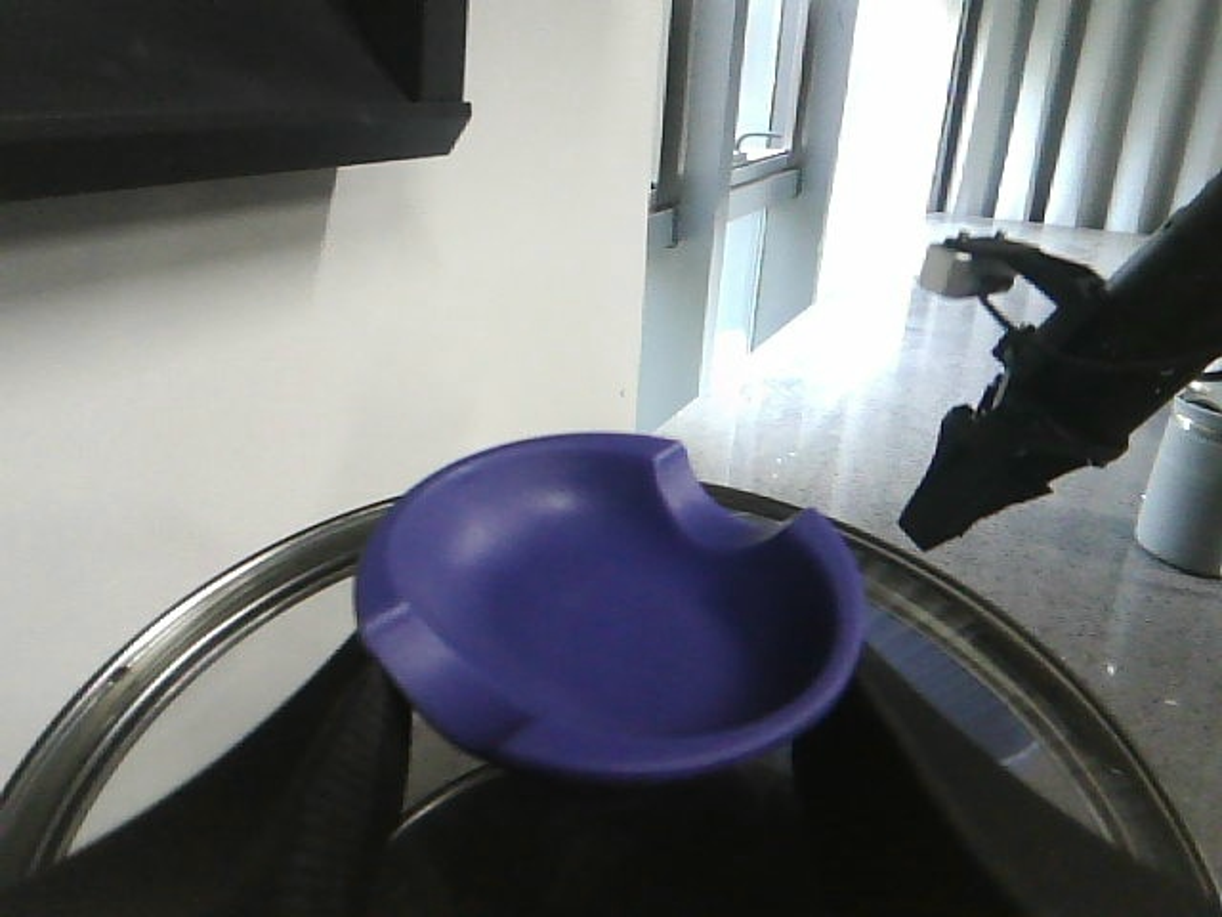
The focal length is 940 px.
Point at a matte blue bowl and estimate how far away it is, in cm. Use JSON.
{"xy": [583, 621], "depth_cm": 12.6}
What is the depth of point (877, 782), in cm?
8.6
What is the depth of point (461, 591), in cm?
12.5
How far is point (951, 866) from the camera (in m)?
0.069
